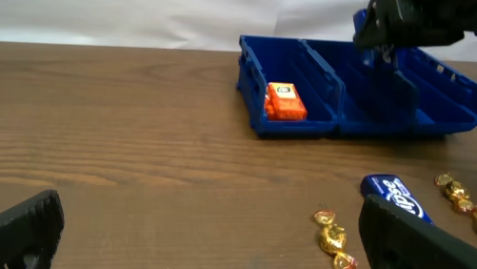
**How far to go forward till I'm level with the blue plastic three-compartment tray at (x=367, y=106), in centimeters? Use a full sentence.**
Looking down the gripper's axis, the fingertips are behind the blue plastic three-compartment tray at (x=367, y=106) by 35.2 cm.

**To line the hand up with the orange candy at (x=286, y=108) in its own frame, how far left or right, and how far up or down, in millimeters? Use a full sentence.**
The sideways and vertical offset from the gripper's axis to the orange candy at (x=286, y=108) is 84 mm right and 109 mm down.

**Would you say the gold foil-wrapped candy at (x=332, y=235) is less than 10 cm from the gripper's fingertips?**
no

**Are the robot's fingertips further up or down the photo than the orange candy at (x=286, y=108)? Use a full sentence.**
The robot's fingertips are further down in the photo.

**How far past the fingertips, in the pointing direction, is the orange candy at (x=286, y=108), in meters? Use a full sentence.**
Depth-wise, along the approach, the orange candy at (x=286, y=108) lies in front of the fingers by 0.274 m.

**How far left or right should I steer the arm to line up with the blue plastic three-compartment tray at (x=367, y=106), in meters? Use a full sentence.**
The left/right displacement of the blue plastic three-compartment tray at (x=367, y=106) relative to the tool tip is 0.221 m right.

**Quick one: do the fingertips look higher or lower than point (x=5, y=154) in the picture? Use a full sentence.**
In the picture, the fingertips appear lower than point (x=5, y=154).

